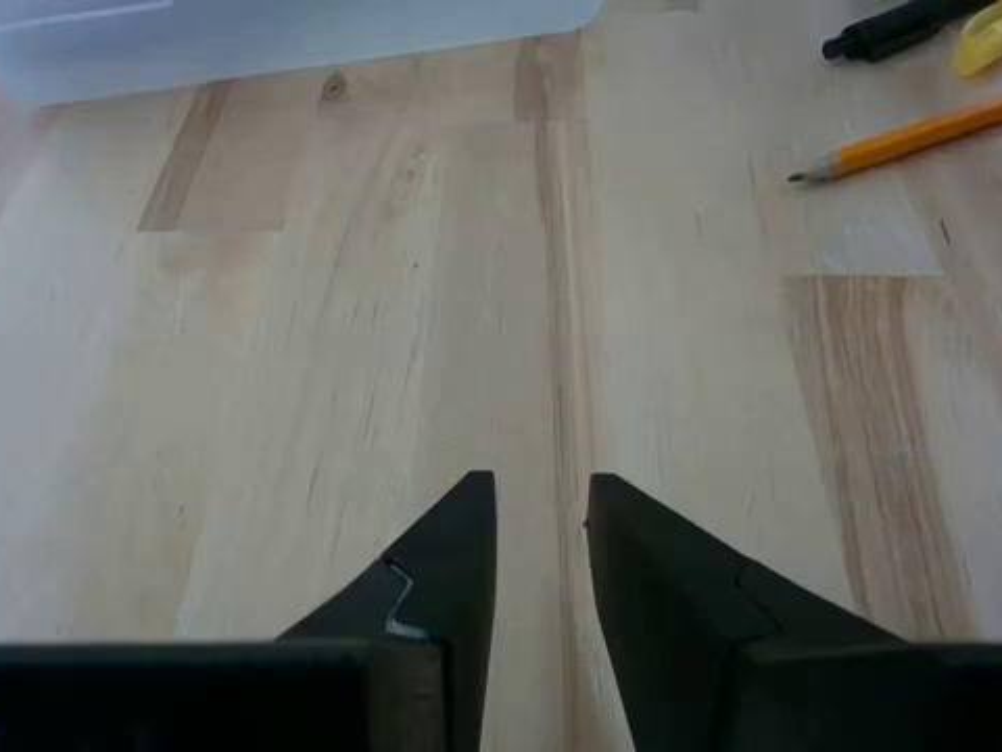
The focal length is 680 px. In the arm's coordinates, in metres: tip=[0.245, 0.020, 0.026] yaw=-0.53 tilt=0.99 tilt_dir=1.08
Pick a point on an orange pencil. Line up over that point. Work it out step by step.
Orange pencil: pixel (936, 132)
Where the gripper would land: (539, 587)
Offset right in the picture ≈ 0.125 m
Offset up in the picture ≈ 0.130 m
Picture right, in the arm's axes = (cos(yaw), sin(yaw)) = (cos(-0.53), sin(-0.53)) = (0.863, -0.506)
Picture up, in the arm's axes = (-sin(yaw), cos(yaw)) = (0.506, 0.863)
Move = offset right × picture right + offset up × picture up = 0.125 × (0.863, -0.506) + 0.130 × (0.506, 0.863) = (0.174, 0.049) m
New position = tip + move = (0.245, 0.020) + (0.174, 0.049) = (0.419, 0.069) m
Length of the move = √(0.174² + 0.049²) = 0.181 m
Lined up to begin with (within 0.02 m)? 0.181 ≥ 0.02, so no
